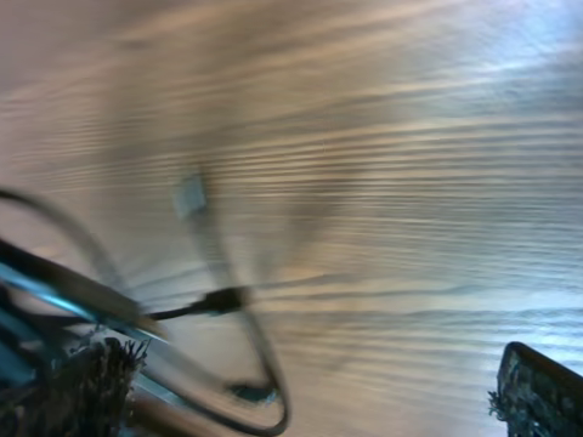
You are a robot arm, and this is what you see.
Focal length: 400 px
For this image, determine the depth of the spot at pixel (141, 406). As far as I can tell, the spot at pixel (141, 406) is 18.0 inches from the camera.
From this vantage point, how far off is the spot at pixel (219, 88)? The depth of the spot at pixel (219, 88) is 8.3 inches.
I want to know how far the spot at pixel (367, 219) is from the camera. Along the camera's viewing axis, the spot at pixel (367, 219) is 7.4 inches out.
